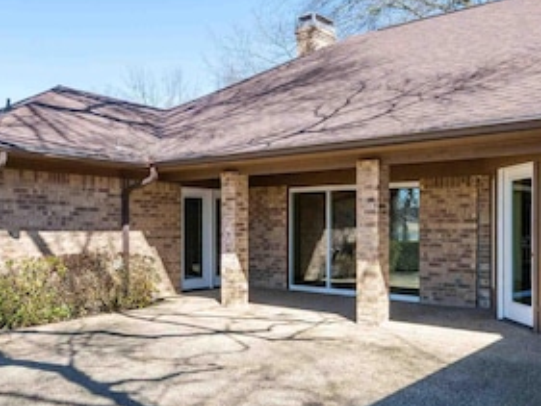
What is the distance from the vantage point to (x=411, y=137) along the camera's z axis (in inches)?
301

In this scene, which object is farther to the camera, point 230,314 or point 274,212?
point 274,212

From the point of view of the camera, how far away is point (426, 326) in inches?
346

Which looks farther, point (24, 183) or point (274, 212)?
point (274, 212)

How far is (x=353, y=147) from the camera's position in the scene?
27.0 feet

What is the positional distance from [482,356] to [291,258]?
6534 millimetres

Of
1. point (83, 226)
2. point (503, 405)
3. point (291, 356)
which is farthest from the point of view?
point (83, 226)

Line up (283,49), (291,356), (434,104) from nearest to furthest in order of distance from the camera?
(291,356)
(434,104)
(283,49)

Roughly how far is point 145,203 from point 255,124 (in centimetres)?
266

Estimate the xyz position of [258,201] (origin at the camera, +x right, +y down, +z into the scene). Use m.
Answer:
(-0.29, -0.01, 13.54)

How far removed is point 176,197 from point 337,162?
13.5ft

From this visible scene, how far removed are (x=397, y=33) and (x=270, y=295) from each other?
6.00 meters

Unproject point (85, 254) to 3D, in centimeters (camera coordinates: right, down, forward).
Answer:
(-321, 91, 1011)

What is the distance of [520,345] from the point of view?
7.48 metres

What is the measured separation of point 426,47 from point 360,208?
4.16 metres

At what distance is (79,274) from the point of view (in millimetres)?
9846

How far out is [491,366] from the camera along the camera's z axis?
6.44 meters

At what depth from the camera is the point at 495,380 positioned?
591 cm

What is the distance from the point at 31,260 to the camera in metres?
9.31

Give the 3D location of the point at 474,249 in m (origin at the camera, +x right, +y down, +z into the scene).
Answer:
(3.48, 0.83, 10.59)

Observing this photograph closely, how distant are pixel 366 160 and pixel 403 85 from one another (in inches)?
70.3

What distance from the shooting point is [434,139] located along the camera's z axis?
24.9 feet

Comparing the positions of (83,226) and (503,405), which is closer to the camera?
(503,405)
